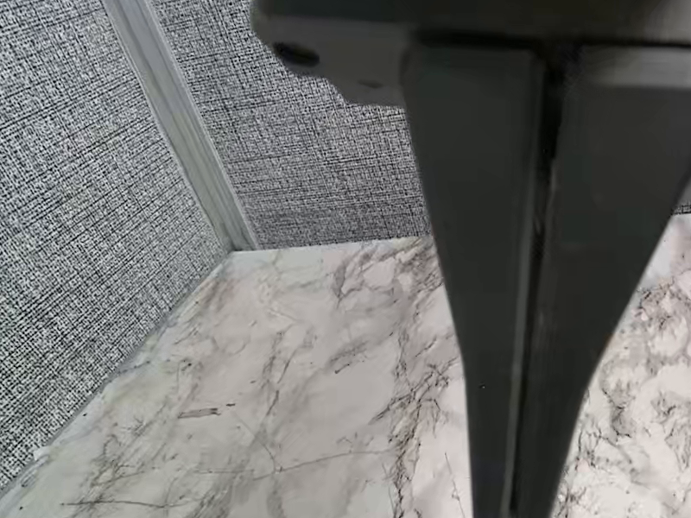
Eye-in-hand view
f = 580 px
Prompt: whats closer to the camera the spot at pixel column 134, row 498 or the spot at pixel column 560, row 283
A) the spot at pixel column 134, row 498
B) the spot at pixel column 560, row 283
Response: B

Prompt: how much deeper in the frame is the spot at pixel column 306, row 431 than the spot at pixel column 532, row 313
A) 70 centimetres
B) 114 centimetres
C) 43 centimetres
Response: C

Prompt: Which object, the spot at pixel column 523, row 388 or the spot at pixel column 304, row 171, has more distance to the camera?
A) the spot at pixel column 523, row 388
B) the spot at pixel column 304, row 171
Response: B

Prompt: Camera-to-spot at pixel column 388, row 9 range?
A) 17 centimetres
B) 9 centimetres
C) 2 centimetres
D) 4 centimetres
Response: B

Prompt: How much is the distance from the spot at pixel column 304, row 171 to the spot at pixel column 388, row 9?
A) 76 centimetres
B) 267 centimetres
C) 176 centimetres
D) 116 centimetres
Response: A

